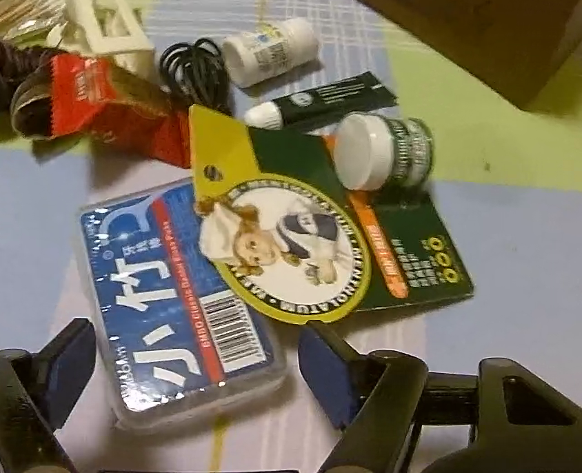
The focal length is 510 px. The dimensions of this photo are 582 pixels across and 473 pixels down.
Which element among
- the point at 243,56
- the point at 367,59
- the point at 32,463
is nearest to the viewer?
the point at 32,463

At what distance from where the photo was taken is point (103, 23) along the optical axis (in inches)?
9.53

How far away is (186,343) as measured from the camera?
156mm

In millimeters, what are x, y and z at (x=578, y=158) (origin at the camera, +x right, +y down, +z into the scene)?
(167, -40, 260)

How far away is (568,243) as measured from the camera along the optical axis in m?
0.229

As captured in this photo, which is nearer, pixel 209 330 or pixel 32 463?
pixel 32 463

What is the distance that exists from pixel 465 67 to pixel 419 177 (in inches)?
4.60

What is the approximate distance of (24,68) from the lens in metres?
0.213

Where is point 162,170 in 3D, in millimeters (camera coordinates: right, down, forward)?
(-58, -30, 228)

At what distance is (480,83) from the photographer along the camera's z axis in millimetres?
283

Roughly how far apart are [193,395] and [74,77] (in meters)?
0.147

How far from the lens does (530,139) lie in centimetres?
26.3

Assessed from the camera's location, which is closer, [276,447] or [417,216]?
[276,447]

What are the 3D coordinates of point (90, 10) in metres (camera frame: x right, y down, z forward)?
(-0.107, -0.125, 0.248)

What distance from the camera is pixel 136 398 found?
0.478 feet

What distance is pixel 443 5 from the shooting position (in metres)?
0.268

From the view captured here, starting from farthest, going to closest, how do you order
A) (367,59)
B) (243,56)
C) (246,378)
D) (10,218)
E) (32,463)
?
1. (367,59)
2. (243,56)
3. (10,218)
4. (246,378)
5. (32,463)

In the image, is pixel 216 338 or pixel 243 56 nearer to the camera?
pixel 216 338

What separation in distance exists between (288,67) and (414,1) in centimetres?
9.6

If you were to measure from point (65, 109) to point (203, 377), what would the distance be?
0.407 ft

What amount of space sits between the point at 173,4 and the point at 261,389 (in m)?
0.251

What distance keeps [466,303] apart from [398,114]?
0.107 m

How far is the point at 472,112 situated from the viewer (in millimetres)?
269
